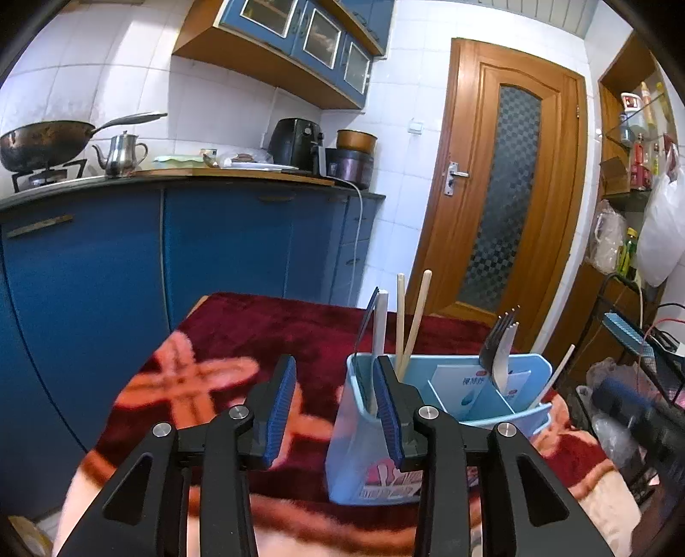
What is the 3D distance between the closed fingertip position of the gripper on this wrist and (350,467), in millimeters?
70

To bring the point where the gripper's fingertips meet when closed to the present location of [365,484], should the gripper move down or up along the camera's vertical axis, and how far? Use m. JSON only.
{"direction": "down", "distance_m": 0.088}

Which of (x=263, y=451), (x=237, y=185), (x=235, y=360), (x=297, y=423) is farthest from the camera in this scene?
(x=237, y=185)

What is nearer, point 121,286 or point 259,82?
point 121,286

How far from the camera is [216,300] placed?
392 mm

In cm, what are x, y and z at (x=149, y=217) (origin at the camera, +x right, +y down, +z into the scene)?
(-38.7, -15.7, 43.0)

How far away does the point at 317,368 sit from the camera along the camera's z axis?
0.978 ft

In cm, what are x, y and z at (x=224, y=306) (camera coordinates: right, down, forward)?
(-17.2, 2.0, 38.0)

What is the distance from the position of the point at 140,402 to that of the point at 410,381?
0.788ft

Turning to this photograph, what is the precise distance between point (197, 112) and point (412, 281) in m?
1.391

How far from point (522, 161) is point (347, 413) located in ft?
4.864

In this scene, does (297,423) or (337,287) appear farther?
(337,287)

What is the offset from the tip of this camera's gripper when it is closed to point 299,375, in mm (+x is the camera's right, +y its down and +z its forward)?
(-41, 56, 150)

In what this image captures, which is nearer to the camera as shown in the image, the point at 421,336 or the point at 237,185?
the point at 421,336

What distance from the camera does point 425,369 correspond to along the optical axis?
17.7cm

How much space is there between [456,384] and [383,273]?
1441 millimetres

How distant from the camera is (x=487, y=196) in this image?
1133mm

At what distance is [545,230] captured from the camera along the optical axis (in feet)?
3.430

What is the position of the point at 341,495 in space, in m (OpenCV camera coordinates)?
(0.004, 0.146, 0.151)

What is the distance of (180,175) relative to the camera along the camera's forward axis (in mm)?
434

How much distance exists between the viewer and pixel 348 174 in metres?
1.271

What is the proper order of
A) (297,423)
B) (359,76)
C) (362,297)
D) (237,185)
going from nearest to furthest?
(297,423) < (237,185) < (359,76) < (362,297)

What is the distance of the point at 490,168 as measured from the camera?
107.2 centimetres

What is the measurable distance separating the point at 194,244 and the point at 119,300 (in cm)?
22.7

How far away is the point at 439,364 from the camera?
0.177m

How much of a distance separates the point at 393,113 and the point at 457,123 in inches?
15.92

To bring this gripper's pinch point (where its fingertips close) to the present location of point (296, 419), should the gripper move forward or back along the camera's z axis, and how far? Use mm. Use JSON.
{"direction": "forward", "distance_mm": 93}
